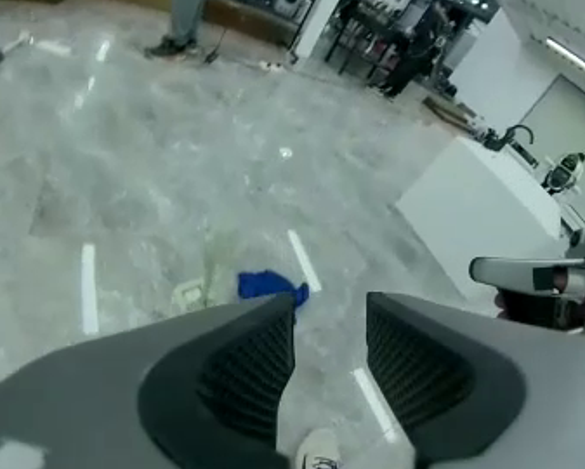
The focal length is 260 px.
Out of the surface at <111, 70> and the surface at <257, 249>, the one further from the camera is the surface at <111, 70>.
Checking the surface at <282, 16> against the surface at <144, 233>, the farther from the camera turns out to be the surface at <282, 16>.
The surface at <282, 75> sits 204cm from the camera.
